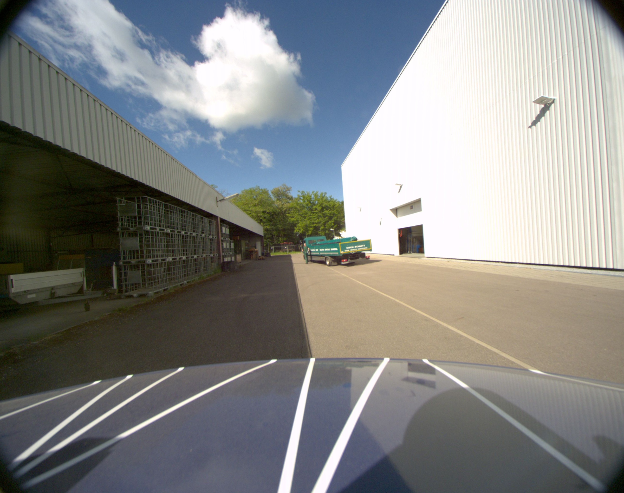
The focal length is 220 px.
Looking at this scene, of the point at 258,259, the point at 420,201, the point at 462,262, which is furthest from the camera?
the point at 258,259

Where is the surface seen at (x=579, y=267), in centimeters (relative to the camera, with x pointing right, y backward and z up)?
(883, -726, -60)

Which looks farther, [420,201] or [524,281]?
[420,201]

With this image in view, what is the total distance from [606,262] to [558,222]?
174cm

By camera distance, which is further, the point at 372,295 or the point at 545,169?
the point at 545,169

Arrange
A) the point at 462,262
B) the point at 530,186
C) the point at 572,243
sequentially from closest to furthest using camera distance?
the point at 572,243 < the point at 530,186 < the point at 462,262

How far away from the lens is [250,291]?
343 inches

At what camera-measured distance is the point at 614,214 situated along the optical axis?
6.38 m

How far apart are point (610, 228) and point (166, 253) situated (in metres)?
16.1

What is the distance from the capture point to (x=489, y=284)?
724cm

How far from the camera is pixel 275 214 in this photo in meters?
72.3

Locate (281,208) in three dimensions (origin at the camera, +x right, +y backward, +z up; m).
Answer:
(-8.88, -61.74, 11.36)

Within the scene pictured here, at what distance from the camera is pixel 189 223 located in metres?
10.7

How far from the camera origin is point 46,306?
5538 mm

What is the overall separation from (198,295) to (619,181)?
13856 mm

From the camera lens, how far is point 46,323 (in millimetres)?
5510

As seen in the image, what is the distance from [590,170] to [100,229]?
107 feet

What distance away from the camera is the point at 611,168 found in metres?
6.40

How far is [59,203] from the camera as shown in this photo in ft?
40.7

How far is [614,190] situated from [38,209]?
2561 cm

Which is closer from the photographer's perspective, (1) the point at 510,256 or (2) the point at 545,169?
(2) the point at 545,169

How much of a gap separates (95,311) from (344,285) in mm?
8222

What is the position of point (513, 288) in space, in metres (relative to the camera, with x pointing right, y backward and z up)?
(5.82, -6.37, -1.15)
